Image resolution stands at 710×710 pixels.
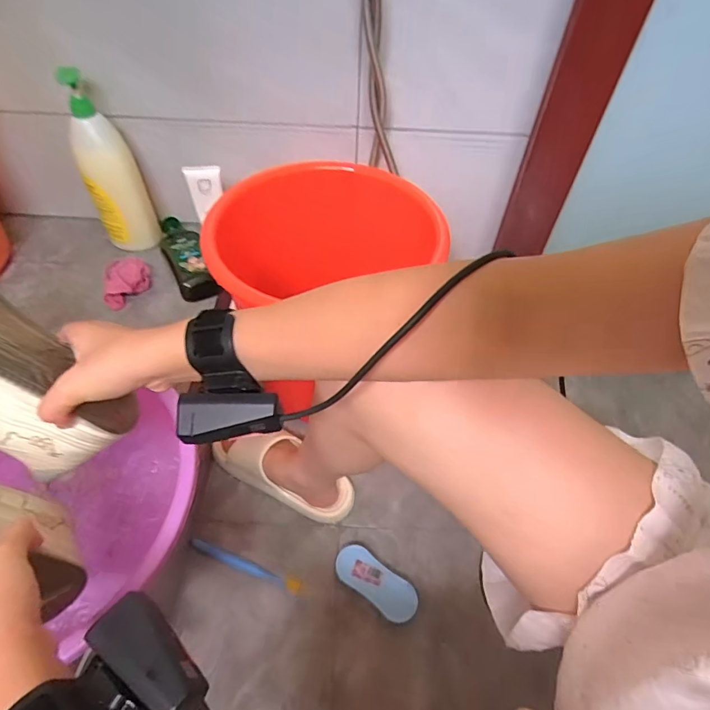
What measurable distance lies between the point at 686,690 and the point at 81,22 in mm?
1113

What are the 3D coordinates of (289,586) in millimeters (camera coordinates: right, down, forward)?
(-97, 342, 660)

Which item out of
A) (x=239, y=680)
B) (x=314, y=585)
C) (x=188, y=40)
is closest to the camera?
(x=239, y=680)

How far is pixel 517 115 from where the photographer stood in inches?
37.38

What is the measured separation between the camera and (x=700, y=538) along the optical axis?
0.338m

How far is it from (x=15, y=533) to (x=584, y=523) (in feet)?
1.297

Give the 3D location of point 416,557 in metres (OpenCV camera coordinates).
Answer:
(0.095, 0.312, 0.691)

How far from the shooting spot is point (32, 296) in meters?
0.755

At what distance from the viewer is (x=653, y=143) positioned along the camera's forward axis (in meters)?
0.626

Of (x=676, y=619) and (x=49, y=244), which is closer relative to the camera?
(x=676, y=619)

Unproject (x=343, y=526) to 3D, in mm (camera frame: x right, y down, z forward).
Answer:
(-18, 276, 718)

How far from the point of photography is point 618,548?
1.082ft

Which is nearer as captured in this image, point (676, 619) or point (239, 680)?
point (676, 619)

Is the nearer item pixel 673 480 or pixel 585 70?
pixel 673 480

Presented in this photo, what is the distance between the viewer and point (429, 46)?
2.269ft

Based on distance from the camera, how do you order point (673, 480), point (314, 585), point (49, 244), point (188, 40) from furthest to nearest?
point (49, 244), point (188, 40), point (314, 585), point (673, 480)

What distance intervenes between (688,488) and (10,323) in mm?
564

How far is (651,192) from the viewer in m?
0.685

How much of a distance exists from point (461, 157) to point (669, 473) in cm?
61.9

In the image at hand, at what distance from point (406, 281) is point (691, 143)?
1.993 feet

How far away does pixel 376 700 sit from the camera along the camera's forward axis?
0.580 meters

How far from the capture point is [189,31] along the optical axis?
29.03 inches

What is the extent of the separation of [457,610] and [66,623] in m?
0.490
